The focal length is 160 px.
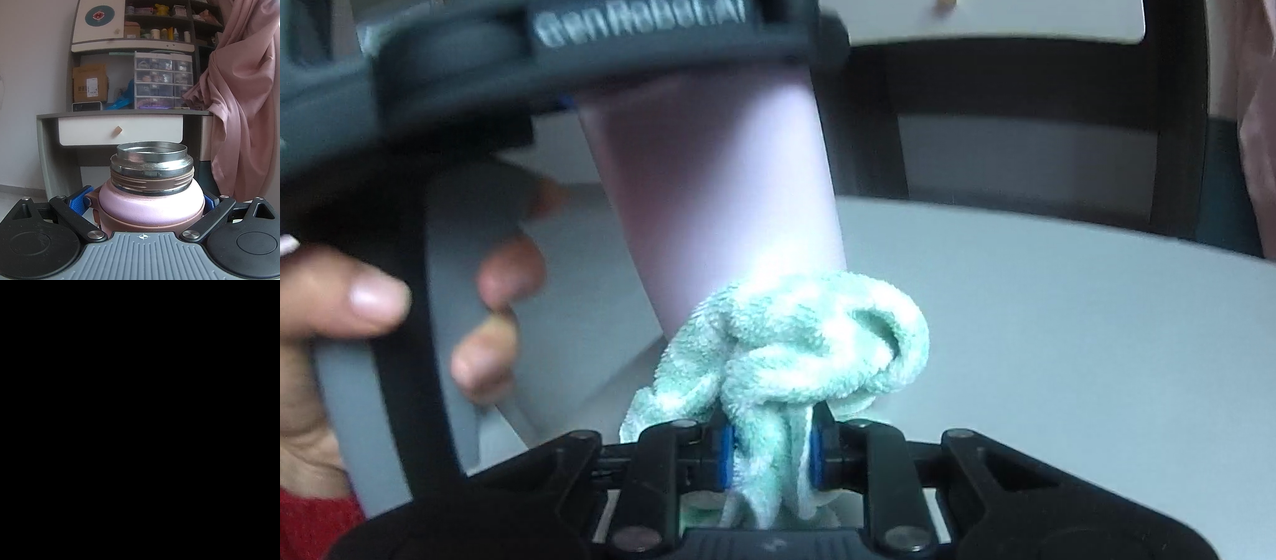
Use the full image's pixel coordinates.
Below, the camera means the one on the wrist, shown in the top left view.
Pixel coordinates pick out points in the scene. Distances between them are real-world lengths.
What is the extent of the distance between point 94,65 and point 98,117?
22.87 inches

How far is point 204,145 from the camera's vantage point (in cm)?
75.4

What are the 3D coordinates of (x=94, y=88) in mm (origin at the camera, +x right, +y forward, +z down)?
(-321, 1084, -370)

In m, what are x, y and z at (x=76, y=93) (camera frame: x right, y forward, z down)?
(-0.461, 1.080, -0.343)

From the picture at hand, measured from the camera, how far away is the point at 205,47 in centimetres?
100.6

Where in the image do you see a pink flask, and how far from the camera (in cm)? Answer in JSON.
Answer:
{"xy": [150, 204], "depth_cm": 8.7}

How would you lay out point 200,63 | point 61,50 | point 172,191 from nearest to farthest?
point 172,191, point 200,63, point 61,50

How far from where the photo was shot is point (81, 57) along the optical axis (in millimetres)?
1176

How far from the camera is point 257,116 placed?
69.1 centimetres

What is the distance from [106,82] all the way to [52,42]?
79.0 centimetres

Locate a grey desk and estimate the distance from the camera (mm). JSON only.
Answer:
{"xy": [120, 123], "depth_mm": 706}

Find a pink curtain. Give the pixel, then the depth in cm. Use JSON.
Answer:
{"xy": [247, 97], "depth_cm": 69.7}

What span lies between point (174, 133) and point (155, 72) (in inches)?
19.20

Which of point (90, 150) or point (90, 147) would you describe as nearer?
point (90, 147)

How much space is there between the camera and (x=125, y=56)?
44.05 inches

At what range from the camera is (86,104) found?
1.10 m

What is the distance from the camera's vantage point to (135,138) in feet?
2.38

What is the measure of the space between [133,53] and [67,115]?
2.177 ft

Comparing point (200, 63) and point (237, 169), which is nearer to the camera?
point (237, 169)

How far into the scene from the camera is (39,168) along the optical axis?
1.33 meters
